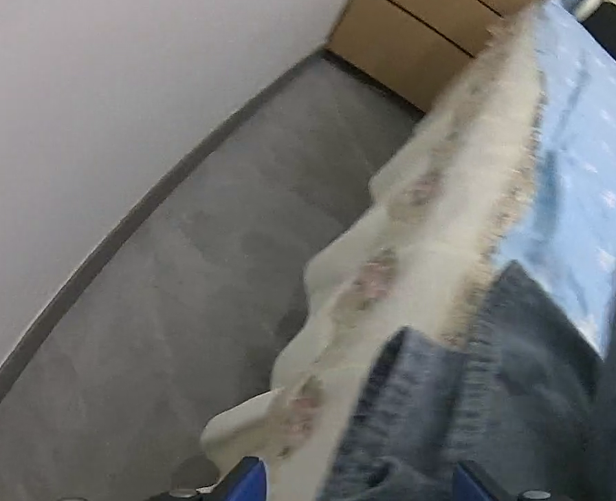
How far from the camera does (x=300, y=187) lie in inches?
44.60

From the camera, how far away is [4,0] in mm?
318

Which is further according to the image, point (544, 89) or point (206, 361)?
point (206, 361)

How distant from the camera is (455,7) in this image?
1185mm

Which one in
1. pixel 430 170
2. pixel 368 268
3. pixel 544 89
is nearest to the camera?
pixel 368 268

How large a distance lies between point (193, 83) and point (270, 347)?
47.9cm

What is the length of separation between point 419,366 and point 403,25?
1192 millimetres

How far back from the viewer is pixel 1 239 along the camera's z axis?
54.1 cm

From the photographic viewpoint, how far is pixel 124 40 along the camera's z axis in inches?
20.97

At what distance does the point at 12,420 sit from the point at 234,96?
0.74 metres

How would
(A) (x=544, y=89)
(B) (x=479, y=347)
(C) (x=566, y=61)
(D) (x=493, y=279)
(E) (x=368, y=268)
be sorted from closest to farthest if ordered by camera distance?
(B) (x=479, y=347)
(D) (x=493, y=279)
(E) (x=368, y=268)
(A) (x=544, y=89)
(C) (x=566, y=61)

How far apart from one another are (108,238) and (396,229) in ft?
1.75

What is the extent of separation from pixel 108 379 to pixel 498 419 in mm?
658

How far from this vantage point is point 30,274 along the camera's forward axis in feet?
2.17

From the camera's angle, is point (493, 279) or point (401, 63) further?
point (401, 63)

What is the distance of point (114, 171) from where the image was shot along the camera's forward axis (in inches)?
29.34

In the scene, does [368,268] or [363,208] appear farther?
[363,208]

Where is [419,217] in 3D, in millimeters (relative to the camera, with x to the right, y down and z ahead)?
(114, -36, 521)

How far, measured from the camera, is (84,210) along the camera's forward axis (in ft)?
2.38

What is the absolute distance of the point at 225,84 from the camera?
95.1cm

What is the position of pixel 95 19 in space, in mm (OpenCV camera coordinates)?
(-218, -243, 454)

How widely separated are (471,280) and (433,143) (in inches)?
15.54

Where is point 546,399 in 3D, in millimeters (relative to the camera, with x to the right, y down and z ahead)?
(172, 103, 328)
